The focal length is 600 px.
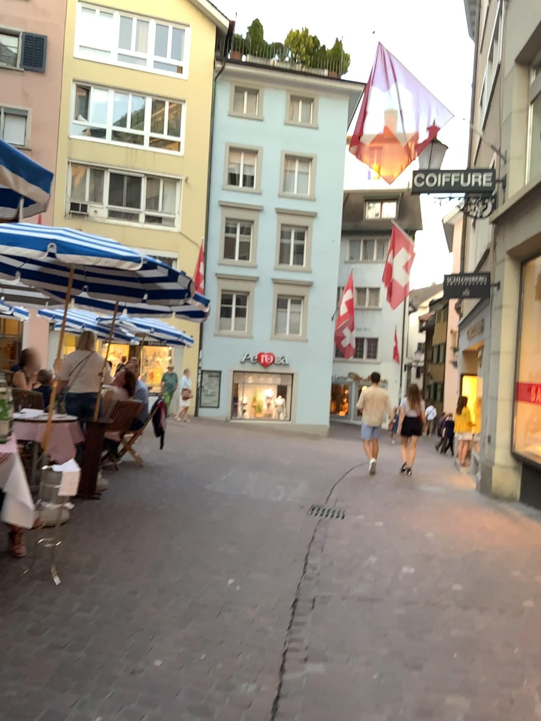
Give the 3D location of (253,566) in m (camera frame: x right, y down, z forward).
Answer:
(-0.11, 1.54, 4.33)

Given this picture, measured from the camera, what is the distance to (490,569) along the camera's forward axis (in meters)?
4.52

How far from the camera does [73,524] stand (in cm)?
487

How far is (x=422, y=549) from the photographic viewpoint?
4957mm

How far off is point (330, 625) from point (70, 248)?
9.65ft

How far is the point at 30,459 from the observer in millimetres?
3504

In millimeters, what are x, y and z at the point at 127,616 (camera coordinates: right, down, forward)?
(-763, 1414, 3225)

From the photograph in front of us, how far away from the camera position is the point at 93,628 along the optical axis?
305 centimetres

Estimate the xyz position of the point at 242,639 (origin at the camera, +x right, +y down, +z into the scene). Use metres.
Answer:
(-0.14, 1.49, 3.12)

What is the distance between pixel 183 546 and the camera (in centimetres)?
459

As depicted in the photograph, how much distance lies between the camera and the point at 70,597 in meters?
3.40

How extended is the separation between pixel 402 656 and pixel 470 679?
34 centimetres

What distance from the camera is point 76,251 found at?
166 inches

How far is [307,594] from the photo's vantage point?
12.7ft
